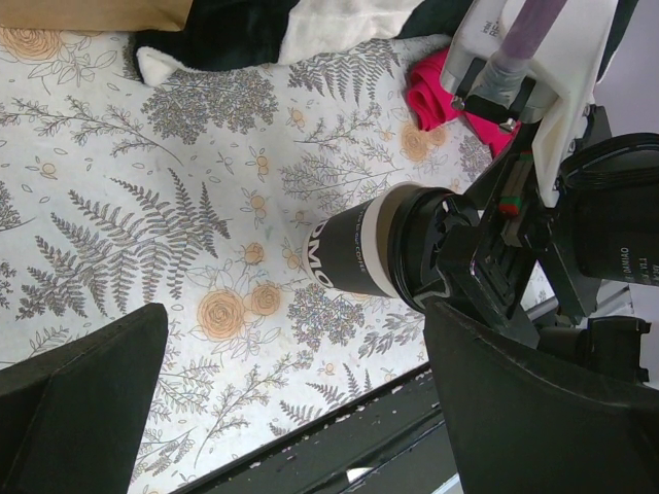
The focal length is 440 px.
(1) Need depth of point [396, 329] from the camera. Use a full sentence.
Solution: Point [396, 329] sits 45.6 cm from the camera.
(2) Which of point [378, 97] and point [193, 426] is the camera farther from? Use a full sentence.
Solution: Comparing point [193, 426] and point [378, 97], the more distant object is point [378, 97].
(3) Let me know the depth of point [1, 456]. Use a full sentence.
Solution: From the viewpoint of this photo, point [1, 456] is 6.4 cm away.
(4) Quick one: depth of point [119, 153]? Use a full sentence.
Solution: From the viewpoint of this photo, point [119, 153] is 31.2 cm away.
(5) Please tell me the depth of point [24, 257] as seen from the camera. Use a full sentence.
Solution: From the viewpoint of this photo, point [24, 257] is 27.1 cm away.
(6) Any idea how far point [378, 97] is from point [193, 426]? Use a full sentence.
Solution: Taking depth into account, point [378, 97] and point [193, 426] are 36.3 cm apart.
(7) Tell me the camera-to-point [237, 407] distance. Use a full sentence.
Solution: The z-distance from the camera to point [237, 407] is 34.6 cm.
